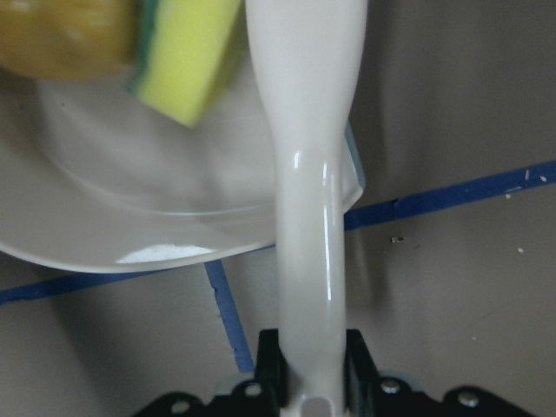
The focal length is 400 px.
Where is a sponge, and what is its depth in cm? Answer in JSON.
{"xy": [194, 39], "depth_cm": 15.1}
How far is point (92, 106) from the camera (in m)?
0.202
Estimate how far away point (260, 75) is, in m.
0.139
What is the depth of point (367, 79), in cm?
18.0
